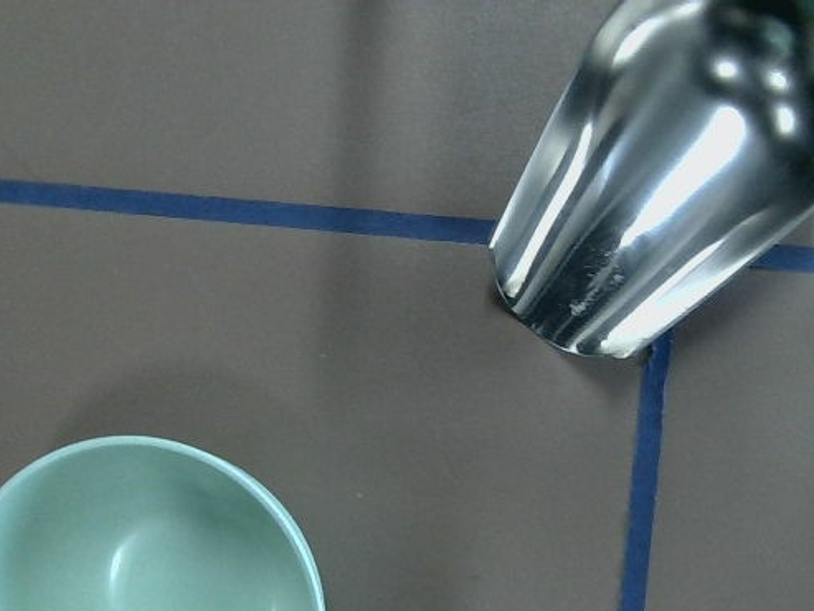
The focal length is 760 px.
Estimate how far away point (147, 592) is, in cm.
31.4
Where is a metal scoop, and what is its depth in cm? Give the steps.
Pixel: (758, 119)
Edge pixels: (561, 97), (794, 225)
Size in pixels = √((794 − 561)² + (225 − 97)²) = 266 px
Physical size ≈ 9.7 cm
Depth = focal length × physical size ÷ size in pixels = 760 × 9.7 ÷ 266 = 27.7 cm
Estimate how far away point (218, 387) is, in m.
0.318
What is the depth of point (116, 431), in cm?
32.3
